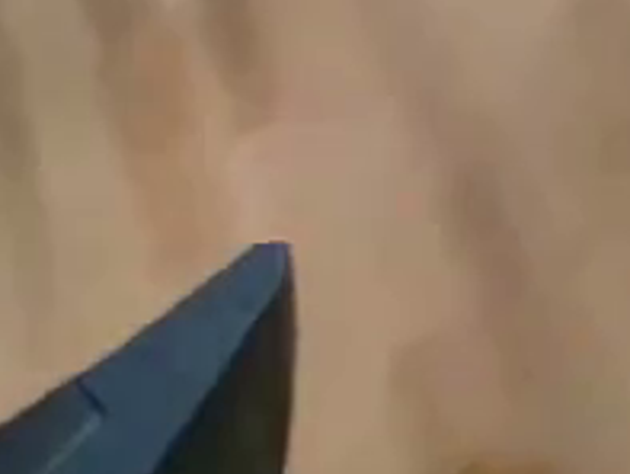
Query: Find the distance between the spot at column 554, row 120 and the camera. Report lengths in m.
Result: 0.46 m or so.
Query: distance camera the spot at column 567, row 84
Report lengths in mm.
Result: Maybe 461 mm.
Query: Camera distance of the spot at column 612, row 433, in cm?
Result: It's 40 cm away.
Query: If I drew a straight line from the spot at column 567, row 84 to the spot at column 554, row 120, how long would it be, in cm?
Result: Best guess: 2 cm.
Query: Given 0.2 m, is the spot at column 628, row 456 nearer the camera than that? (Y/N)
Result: N
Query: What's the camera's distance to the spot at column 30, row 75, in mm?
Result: 552 mm from the camera.
